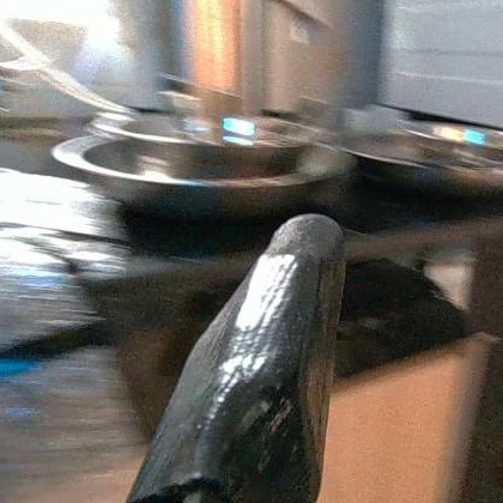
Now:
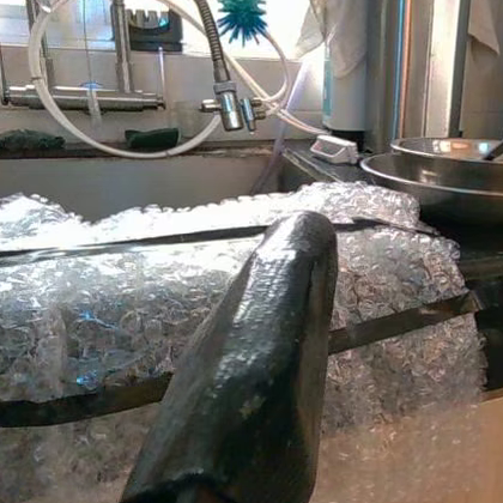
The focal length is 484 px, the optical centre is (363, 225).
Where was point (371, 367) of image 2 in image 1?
out of view
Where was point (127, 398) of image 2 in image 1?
out of view
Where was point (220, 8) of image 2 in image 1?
out of view
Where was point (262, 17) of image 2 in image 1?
out of view
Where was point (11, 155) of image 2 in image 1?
out of view
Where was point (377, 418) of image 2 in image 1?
out of view
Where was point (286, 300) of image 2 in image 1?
on the gripper
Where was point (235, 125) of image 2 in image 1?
out of view
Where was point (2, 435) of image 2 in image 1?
out of view
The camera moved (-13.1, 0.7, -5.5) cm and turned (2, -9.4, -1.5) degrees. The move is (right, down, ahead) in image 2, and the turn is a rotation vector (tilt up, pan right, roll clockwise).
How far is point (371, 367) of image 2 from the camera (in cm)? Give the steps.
In image 1: out of view, so can't triangulate
Estimated depth ≈ 25.1 cm
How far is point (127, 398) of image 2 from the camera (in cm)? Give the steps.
In image 1: out of view, so can't triangulate
Estimated depth ≈ 20.9 cm
